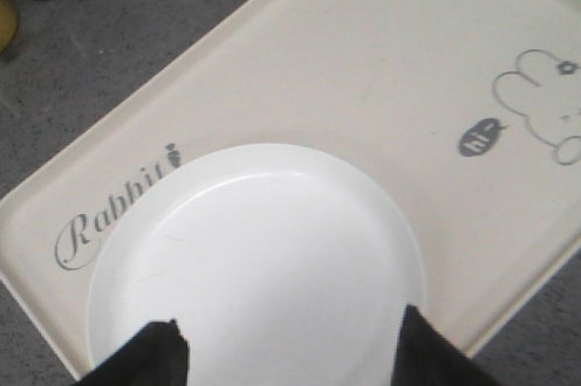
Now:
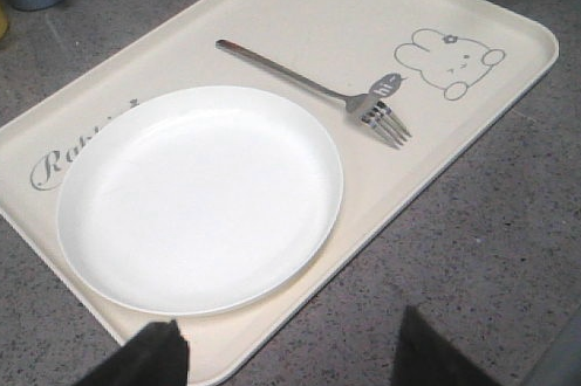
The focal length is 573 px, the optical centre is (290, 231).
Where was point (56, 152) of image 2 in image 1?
[83, 217]
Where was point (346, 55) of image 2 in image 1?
[428, 87]
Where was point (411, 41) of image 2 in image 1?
[516, 68]
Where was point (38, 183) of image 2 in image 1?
[63, 259]
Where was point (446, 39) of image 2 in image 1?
[562, 67]
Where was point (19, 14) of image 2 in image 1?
[30, 5]
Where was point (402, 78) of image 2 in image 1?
[501, 127]
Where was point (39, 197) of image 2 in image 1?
[65, 279]
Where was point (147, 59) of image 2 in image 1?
[183, 82]
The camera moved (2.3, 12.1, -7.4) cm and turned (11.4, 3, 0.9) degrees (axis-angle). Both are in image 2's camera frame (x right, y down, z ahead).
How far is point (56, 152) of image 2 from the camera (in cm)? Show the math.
In image 1: (83, 217)
Lens distortion: small
Without the rotation = (83, 217) rotated by (-11.4, -3, -0.9) degrees = (45, 337)
Shift in y = 337 − 152 = 185 px
Pixels from centre = 337 − 231 = 106 px
Depth = (focal length × move down − pixels from centre × move ahead) ÷ shift = (573 × 12.1 − 106 × (-7.4)) ÷ 185 = (6933.3 − (-784.4)) ÷ 185 = 7717.7 ÷ 185 = 41.7 cm
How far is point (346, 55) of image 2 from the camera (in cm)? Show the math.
In image 1: (428, 87)
Lens distortion: small
Without the rotation = (428, 87) rotated by (-11.4, -3, -0.9) degrees = (392, 203)
Shift in y = 203 − 55 = 148 px
Pixels from centre = 203 − 231 = -28 px
Depth = (focal length × move down − pixels from centre × move ahead) ÷ shift = (573 × 12.1 − (-28) × (-7.4)) ÷ 148 = (6933.3 − 207.2) ÷ 148 = 6726.1 ÷ 148 = 45.4 cm
